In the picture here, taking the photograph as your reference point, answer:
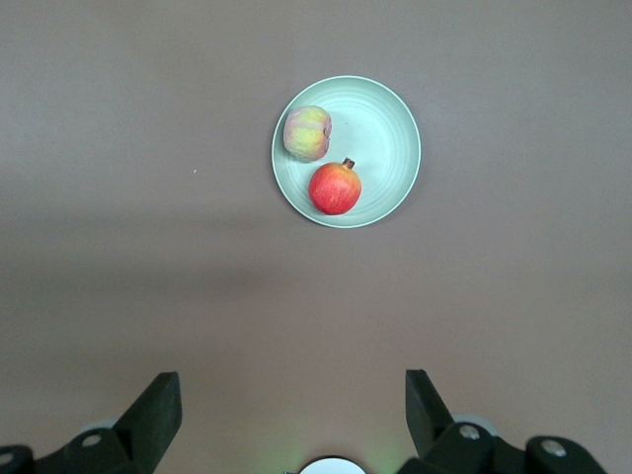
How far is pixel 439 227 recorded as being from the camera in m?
0.62

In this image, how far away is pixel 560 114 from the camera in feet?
1.93

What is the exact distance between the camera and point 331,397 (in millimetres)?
676

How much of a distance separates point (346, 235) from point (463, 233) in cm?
19.2

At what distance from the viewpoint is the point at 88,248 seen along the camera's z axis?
2.042ft

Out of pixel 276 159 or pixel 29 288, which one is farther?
pixel 29 288

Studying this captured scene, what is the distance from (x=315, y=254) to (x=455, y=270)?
235 millimetres

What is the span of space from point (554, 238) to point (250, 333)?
1.744 feet

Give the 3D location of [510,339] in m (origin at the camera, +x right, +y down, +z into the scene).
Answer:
(0.332, 0.175, 0.658)

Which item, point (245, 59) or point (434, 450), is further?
point (245, 59)

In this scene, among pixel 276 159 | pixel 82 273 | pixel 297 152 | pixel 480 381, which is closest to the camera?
pixel 297 152

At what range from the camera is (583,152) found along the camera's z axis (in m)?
0.60

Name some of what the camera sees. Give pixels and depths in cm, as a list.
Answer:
- green plate (380,118): 58.5 cm

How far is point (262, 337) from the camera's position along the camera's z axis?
0.65 meters

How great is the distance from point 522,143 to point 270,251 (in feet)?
1.43

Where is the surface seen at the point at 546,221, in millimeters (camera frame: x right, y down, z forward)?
(373, -28, 621)

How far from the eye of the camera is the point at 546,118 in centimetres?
59.0

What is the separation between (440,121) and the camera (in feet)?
1.94
